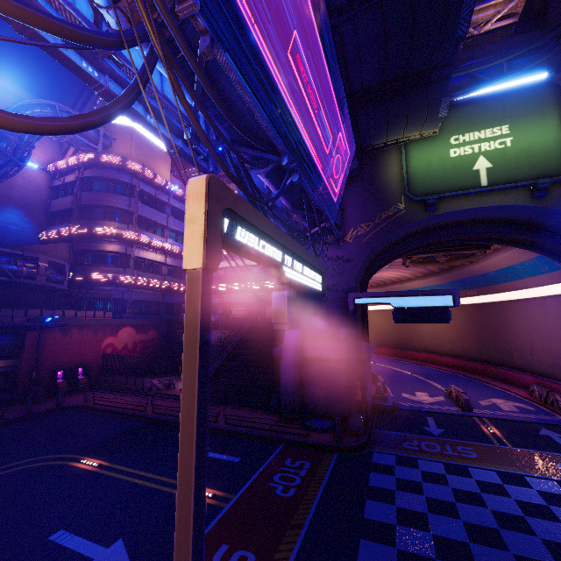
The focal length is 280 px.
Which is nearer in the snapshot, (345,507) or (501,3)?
(345,507)

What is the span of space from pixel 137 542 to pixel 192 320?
29.2ft

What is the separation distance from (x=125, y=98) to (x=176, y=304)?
34328 mm

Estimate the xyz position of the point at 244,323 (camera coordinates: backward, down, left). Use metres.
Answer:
(-27.92, 4.32, 3.62)

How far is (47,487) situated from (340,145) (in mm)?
17632

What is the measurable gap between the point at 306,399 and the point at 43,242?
31868mm

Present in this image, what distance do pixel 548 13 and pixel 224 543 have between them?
32.0 meters

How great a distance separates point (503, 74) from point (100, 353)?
3516 centimetres

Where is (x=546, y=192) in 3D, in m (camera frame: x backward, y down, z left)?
(-14.34, -4.50, -13.60)

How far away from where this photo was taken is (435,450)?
1285 cm

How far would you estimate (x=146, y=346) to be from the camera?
30.6 meters

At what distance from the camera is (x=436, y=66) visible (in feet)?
36.3

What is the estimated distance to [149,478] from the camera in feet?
35.2

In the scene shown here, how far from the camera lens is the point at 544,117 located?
14555 mm

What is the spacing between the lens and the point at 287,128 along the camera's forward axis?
7977 mm

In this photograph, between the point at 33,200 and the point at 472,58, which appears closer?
the point at 472,58

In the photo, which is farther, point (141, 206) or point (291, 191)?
point (141, 206)

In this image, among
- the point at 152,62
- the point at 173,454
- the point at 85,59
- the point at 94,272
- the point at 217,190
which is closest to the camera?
the point at 217,190

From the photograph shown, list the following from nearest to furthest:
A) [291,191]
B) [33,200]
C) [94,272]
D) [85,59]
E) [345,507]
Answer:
1. [85,59]
2. [345,507]
3. [291,191]
4. [94,272]
5. [33,200]

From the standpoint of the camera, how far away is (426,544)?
7.49 metres

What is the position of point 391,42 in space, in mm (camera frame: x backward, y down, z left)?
(-10148, -8610, -4012)

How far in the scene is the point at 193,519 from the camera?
7.91 feet

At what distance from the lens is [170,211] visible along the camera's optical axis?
36000 mm
